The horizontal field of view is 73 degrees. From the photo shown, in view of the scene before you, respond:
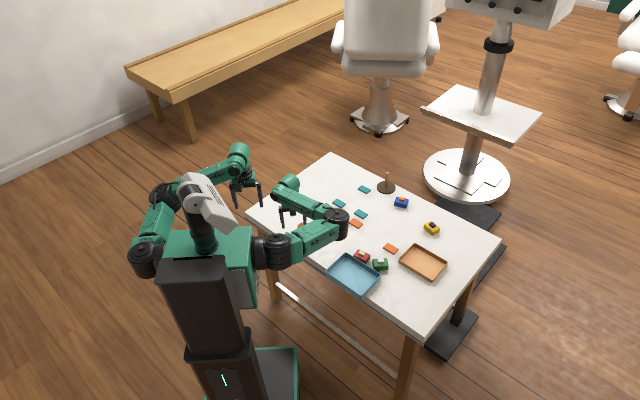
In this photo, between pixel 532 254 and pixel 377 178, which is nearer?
pixel 377 178

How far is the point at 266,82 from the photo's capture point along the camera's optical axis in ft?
14.248

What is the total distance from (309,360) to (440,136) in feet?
7.178

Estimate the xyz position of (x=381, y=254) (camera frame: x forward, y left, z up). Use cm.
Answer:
(176.6, -25.2, -22.4)

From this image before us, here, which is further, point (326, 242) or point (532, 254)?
point (532, 254)

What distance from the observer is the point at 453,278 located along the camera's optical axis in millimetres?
1667

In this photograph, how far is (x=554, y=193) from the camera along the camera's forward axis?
301.0 centimetres

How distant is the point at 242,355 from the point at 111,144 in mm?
2964

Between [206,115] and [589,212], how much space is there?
10.294 ft

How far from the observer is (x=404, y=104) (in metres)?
3.943

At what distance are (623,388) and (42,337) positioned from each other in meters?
2.945

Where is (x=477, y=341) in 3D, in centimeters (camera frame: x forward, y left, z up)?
(222.1, -81.3, -73.0)

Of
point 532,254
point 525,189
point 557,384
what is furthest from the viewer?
point 525,189

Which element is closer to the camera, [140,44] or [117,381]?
[117,381]

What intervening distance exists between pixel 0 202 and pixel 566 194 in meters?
4.054

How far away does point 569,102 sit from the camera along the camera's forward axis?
12.695 feet

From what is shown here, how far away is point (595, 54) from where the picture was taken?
454.1 centimetres

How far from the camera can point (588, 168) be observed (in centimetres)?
319.4

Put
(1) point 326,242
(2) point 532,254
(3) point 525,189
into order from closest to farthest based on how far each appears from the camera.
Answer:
(1) point 326,242 → (2) point 532,254 → (3) point 525,189

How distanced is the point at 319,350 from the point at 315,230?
108.5 centimetres

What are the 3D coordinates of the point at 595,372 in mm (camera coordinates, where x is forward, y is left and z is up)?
(2083, -1333, -835)

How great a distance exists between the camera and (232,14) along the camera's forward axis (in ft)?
13.840

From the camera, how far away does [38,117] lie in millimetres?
3324
